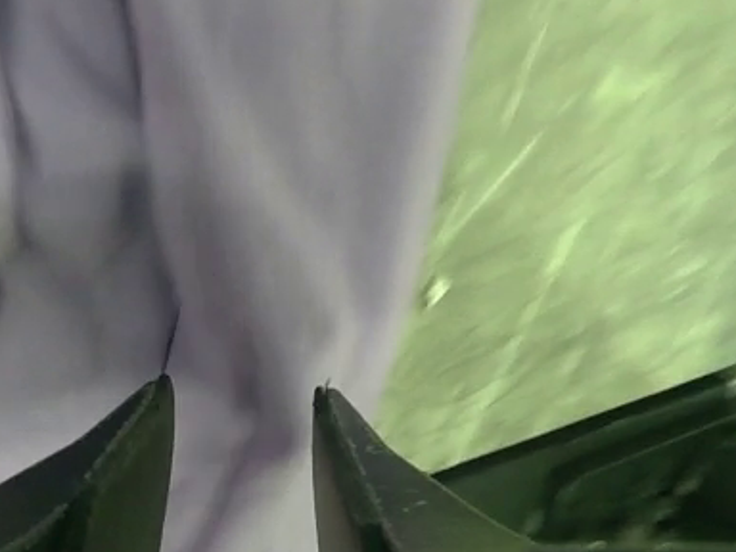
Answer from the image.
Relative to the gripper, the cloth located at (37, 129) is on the left.
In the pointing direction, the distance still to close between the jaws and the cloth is 42 millimetres.
